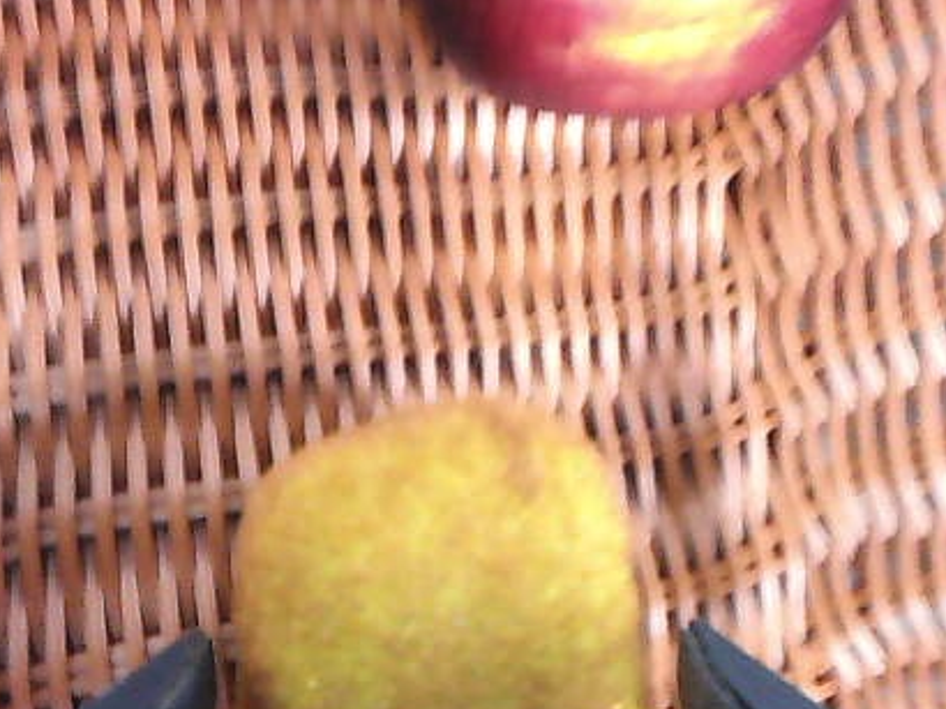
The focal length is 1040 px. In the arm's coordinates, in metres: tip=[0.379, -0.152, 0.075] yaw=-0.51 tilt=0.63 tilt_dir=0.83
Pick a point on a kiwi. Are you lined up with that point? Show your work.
Kiwi: pixel (446, 680)
Going straight down, the gripper lands at: (459, 657)
Offset right in the picture ≈ -0.003 m
Offset up in the picture ≈ -0.003 m
Picture right, in the arm's axes = (cos(yaw), sin(yaw)) = (cos(-0.51), sin(-0.51)) = (0.873, -0.488)
Picture up, in the arm's axes = (-sin(yaw), cos(yaw)) = (0.488, 0.873)
Move = offset right × picture right + offset up × picture up = -0.003 × (0.873, -0.488) + (-0.003) × (0.488, 0.873) = (-0.004, -0.001) m
Target = tip + move = (0.379, -0.152) + (-0.004, -0.001) = (0.375, -0.153) m
Distance to move = √((-0.004)² + (-0.001)²) = 0.004 m
Lined up (within 0.02 m)? 0.004 < 0.02, so yes
